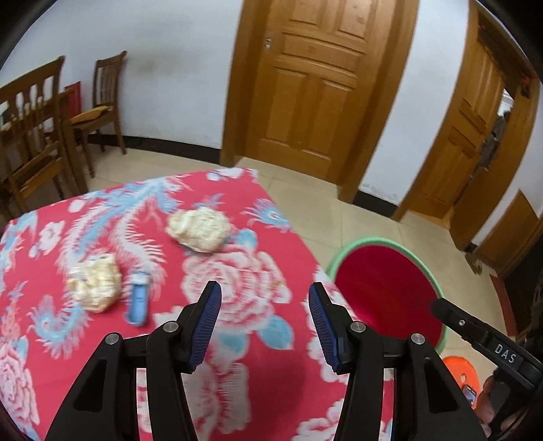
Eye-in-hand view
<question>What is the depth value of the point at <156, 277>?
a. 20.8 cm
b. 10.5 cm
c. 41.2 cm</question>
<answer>a</answer>
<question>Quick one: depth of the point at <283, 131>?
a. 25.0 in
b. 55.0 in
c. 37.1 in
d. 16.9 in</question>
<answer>b</answer>
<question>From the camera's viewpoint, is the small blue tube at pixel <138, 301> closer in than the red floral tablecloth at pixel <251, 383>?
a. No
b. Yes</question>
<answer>a</answer>
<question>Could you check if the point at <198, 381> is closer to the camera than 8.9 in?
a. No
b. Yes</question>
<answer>b</answer>
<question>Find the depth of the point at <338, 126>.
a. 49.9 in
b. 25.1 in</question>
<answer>a</answer>
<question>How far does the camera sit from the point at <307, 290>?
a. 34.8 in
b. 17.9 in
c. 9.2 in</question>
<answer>c</answer>
